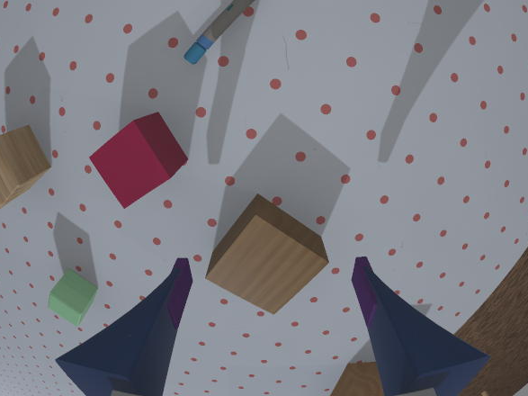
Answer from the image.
**For the next grasp on the block at 72,297, shift left or shift right? Use a full sentence.**
Measured against the claw, the block at 72,297 lies left.

**Which is closest to the pincers, the block at 14,165 or the block at 138,158? Use a full sentence.**
In the comparison of the block at 14,165 and the block at 138,158, the gripper's nearest is the block at 138,158.

**need to line up on the block at 358,383, how much each way
Use a full sentence.**
The gripper is lined up with the block at 358,383 once it moves 3.0 inches right and 5.6 inches down.

